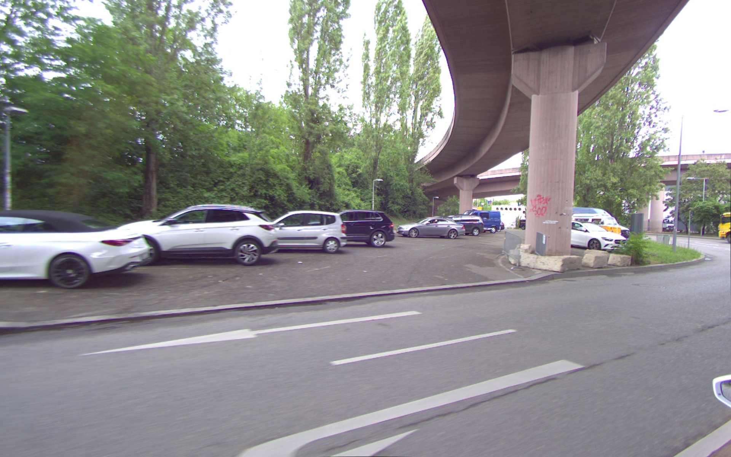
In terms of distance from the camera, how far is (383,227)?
16882 mm

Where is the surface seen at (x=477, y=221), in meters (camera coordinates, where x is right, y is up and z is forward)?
(9.31, 0.82, 32.04)

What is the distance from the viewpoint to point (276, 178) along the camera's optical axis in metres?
23.8

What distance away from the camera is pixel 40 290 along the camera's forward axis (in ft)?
23.0

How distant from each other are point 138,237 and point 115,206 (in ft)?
38.1

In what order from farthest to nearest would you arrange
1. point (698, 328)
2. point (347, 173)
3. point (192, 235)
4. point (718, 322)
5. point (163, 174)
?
point (347, 173) > point (163, 174) > point (192, 235) > point (718, 322) > point (698, 328)

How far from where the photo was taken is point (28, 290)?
6.91m

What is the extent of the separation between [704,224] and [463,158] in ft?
141

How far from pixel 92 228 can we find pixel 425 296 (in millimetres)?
7005

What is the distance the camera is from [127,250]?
7825 millimetres

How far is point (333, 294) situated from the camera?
8.08 meters

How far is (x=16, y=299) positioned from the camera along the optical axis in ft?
20.7

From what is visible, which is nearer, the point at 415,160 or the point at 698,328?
the point at 698,328

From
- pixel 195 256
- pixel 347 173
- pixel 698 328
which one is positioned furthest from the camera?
pixel 347 173

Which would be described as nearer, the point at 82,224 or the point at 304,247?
the point at 82,224

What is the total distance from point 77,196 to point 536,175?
2054 cm

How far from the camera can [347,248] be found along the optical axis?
14789 mm

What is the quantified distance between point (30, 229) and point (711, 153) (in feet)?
288

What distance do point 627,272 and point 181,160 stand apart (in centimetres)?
2317

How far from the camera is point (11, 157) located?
545 inches

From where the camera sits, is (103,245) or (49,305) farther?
(103,245)

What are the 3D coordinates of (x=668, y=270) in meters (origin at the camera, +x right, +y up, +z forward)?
(11.41, -1.43, 14.22)

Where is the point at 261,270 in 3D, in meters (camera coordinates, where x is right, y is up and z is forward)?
(-2.82, -1.00, 9.90)
